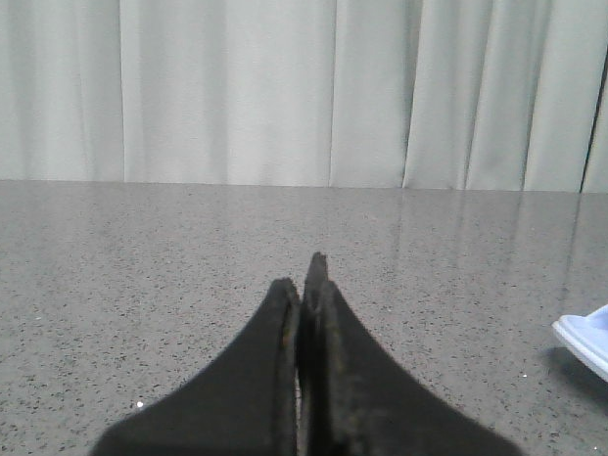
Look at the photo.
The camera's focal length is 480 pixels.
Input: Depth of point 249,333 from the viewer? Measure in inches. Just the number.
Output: 3.6
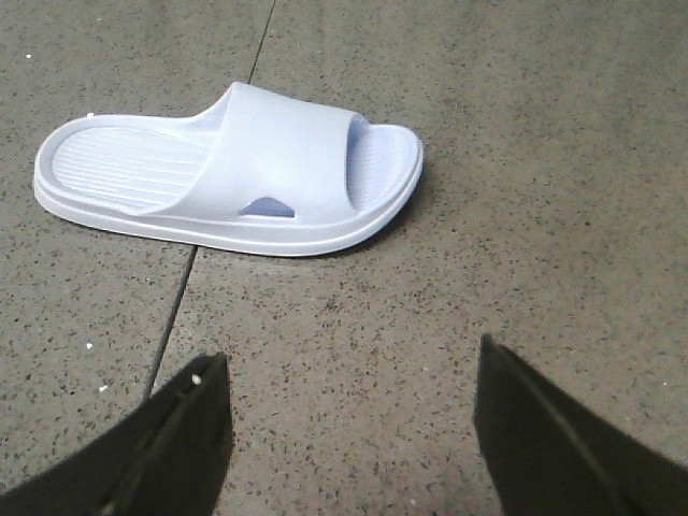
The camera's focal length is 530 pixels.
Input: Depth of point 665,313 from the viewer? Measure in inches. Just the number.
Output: 11.4
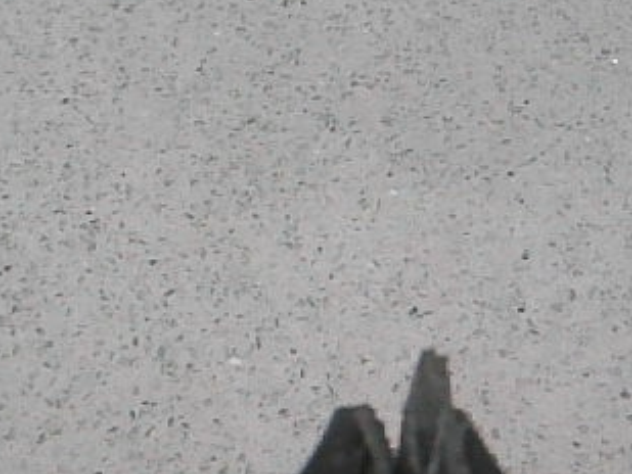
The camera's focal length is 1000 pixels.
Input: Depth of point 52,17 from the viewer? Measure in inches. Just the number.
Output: 15.7
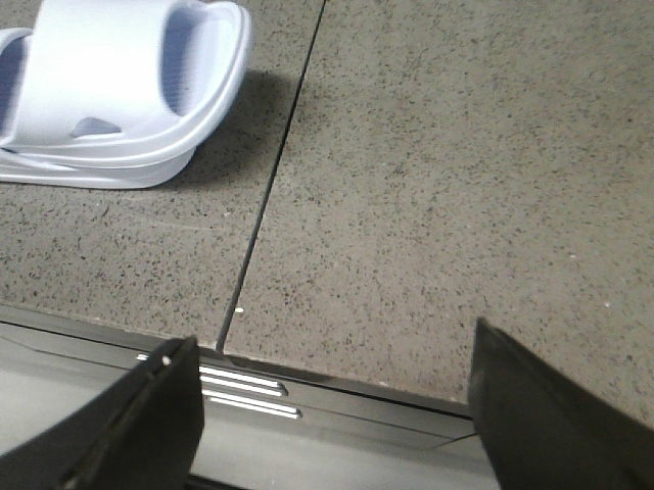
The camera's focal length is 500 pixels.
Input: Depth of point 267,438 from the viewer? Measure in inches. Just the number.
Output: 40.9
